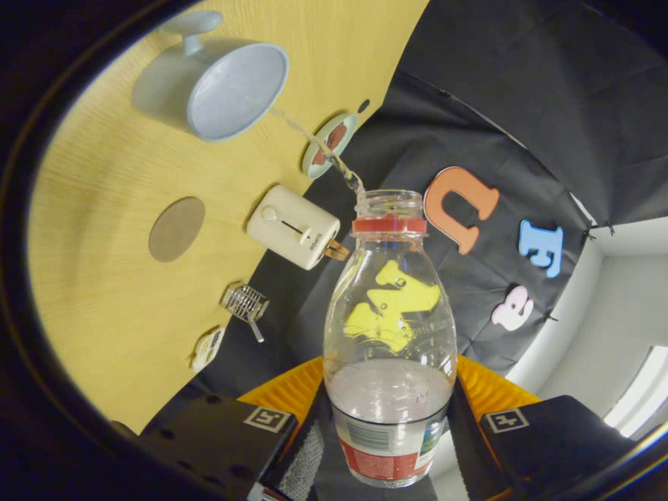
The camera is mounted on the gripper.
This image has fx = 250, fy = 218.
What depth would a depth sensor at the camera report for pixel (452, 371)?
~3 inches
Along the viewing direction, how far away is pixel (599, 300)?
~39 inches
Which is closer to where the photo was taken from, the bottle seen at (389, 330) or pixel (420, 192)?
the bottle seen at (389, 330)
I'd like the distance from the camera to pixel (439, 362).
~3 inches
what depth is pixel (516, 269) at
~36 inches
